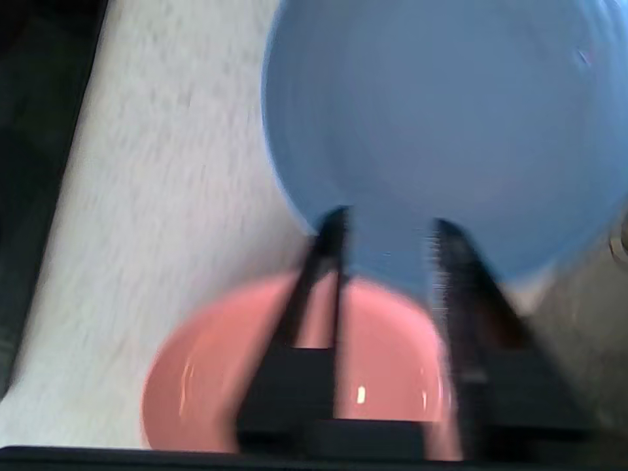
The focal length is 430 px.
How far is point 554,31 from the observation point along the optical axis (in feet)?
0.73

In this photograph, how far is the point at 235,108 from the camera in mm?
236

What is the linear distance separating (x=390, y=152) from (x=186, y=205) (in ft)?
0.40

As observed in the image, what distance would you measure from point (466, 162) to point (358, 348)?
13.8 cm

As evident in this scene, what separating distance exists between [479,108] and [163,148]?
0.18 metres

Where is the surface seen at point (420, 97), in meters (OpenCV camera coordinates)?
(0.059, -0.076, 0.232)

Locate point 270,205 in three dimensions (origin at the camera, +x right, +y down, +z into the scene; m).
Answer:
(-0.025, -0.018, 0.253)

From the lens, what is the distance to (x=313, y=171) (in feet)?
0.78

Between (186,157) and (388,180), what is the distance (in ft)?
0.38

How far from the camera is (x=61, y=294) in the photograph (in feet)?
0.89

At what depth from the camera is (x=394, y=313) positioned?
0.873 feet

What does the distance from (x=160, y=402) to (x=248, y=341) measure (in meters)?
0.07

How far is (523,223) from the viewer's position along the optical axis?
0.25m

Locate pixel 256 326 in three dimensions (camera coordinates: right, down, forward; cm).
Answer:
(-3.6, 5.7, 27.4)

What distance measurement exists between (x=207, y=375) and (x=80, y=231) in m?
0.12

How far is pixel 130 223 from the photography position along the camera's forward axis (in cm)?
25.6

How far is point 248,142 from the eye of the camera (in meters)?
0.24

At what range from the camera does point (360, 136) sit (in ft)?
0.78
